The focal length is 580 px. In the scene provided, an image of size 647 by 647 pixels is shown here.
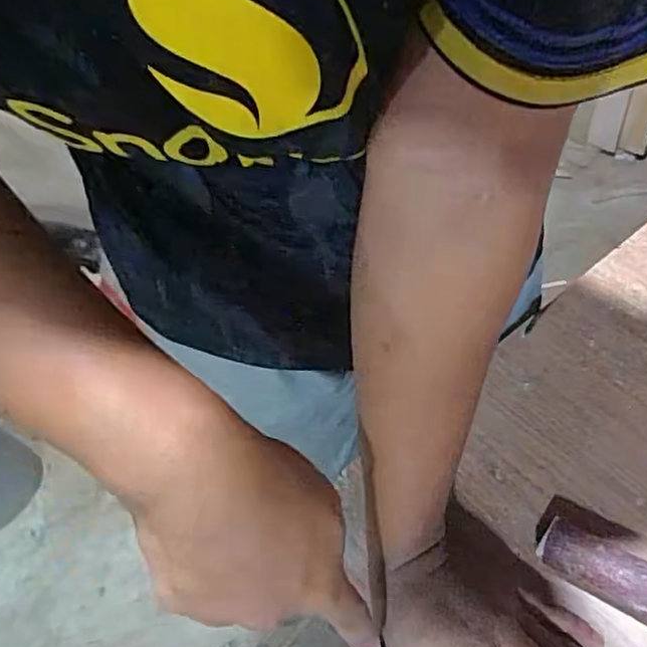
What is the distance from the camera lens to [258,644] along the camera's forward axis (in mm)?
1076

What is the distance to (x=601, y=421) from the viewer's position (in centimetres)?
42.8

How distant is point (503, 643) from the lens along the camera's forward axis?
294mm

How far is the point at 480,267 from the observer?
26.8cm

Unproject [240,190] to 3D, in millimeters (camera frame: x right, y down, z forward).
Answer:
(-43, -73, 385)

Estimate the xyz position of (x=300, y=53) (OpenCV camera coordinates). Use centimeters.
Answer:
(-0.4, -9.0, 23.4)

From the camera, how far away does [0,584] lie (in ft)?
4.403

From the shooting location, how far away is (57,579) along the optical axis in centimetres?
128.2

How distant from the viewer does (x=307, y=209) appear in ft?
1.253

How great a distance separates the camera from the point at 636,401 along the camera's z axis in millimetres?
430

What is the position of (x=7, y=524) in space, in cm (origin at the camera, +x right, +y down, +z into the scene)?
(-70.1, 47.7, 143.7)

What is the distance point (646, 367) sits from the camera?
17.54 inches
